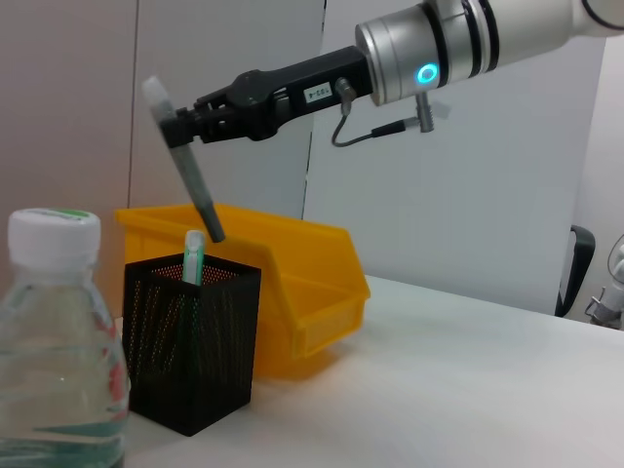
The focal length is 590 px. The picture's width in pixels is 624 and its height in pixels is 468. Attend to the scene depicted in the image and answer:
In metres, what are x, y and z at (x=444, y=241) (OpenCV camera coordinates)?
(0.210, 0.007, 0.901)

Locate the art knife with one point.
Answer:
(194, 186)

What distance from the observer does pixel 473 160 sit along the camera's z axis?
87.0 centimetres

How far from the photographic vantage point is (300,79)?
388 mm

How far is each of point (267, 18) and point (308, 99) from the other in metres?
0.434

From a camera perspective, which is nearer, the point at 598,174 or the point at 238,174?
the point at 238,174

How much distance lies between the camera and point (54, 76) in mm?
509

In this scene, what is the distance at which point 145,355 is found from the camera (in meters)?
0.427

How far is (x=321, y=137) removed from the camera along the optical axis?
3.101 feet

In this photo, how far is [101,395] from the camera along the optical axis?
0.227 metres

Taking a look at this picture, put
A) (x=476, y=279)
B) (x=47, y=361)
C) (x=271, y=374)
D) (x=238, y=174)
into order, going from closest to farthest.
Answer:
1. (x=47, y=361)
2. (x=271, y=374)
3. (x=238, y=174)
4. (x=476, y=279)

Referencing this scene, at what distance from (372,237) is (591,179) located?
5.831ft

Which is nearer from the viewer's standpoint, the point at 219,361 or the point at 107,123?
the point at 219,361

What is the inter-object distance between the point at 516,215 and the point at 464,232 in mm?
76

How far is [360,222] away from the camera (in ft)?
3.095

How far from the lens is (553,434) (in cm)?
47.8

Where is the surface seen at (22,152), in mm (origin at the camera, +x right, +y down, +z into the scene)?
(-234, -70, 497)

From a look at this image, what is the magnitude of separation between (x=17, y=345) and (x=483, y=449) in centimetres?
34.7
